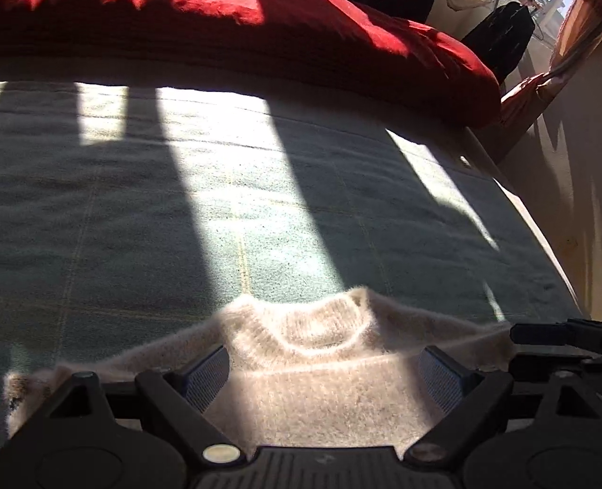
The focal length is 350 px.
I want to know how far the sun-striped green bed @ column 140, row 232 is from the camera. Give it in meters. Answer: around 0.316 m
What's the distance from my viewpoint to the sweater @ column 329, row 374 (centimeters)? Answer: around 24.6 cm
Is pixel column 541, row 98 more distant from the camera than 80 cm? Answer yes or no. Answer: yes
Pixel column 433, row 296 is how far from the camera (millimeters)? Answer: around 397 mm
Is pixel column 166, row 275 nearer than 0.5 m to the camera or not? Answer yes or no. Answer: yes
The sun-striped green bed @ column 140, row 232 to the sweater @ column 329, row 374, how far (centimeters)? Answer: around 21.7 cm
